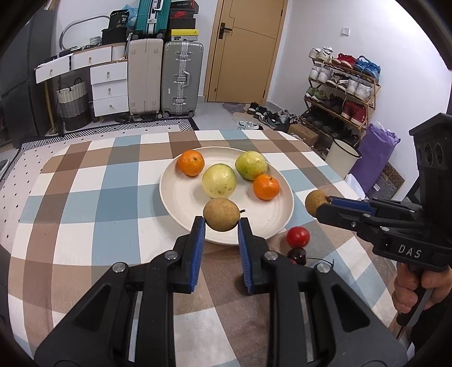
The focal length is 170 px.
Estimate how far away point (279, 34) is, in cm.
205.2
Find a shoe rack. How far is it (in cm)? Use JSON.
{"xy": [342, 85], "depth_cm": 128.5}
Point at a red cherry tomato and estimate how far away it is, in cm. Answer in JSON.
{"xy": [297, 236], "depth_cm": 25.0}
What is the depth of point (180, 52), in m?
1.409
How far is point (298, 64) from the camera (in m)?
2.077
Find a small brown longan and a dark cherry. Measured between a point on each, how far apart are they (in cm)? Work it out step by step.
Small brown longan: at (221, 214), depth ~ 12.4 cm
Dark cherry: at (297, 255), depth ~ 22.9 cm
Difference across the image ~ 14.9 cm
Depth difference = 22.9 - 12.4 = 10.5 cm
Total distance = sqrt(difference across the image**2 + depth difference**2) = sqrt(14.9**2 + 10.5**2) = 18.2 cm
